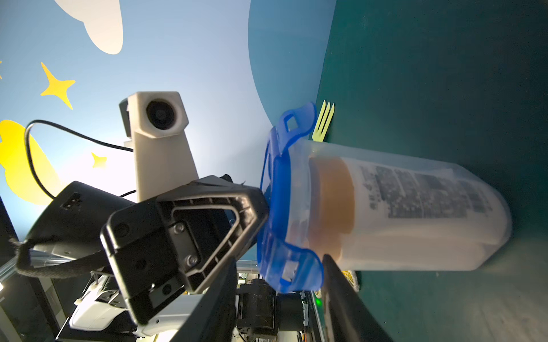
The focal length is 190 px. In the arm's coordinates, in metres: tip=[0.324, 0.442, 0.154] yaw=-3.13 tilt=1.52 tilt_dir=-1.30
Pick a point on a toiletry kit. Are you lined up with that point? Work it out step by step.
Toiletry kit: pixel (332, 195)
Going straight down, the gripper lands at: (276, 269)
Offset right in the image: about 0.028 m
Offset up in the image: about 0.025 m
Image right, in the arm's axes = (cos(yaw), sin(yaw)) = (cos(-3.13), sin(-3.13)) = (-1.000, -0.012)
Image up, in the arm's axes = (-sin(yaw), cos(yaw)) = (0.012, -1.000)
Move = offset right * image right + offset up * image up = 0.028 * (-1.000, -0.012) + 0.025 * (0.012, -1.000) = (-0.028, -0.025) m
Goal = tip + move = (0.324, 0.442) + (-0.028, -0.025) = (0.296, 0.417) m
Distance to move = sqrt((-0.028)^2 + (-0.025)^2) = 0.038 m
Lined up (within 0.02 m)? 0.038 >= 0.02, so no
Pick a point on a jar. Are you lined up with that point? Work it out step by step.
Jar: pixel (475, 189)
Going straight down, the gripper lands at: (276, 269)
Offset right in the image: about 0.034 m
Offset up in the image: about 0.039 m
Image right, in the arm's axes = (cos(yaw), sin(yaw)) = (cos(-3.13), sin(-3.13)) = (-1.000, -0.012)
Image up, in the arm's axes = (-sin(yaw), cos(yaw)) = (0.012, -1.000)
Move = offset right * image right + offset up * image up = 0.034 * (-1.000, -0.012) + 0.039 * (0.012, -1.000) = (-0.034, -0.039) m
Goal = tip + move = (0.324, 0.442) + (-0.034, -0.039) = (0.290, 0.403) m
Distance to move = sqrt((-0.034)^2 + (-0.039)^2) = 0.052 m
Lined up (within 0.02 m)? 0.052 >= 0.02, so no
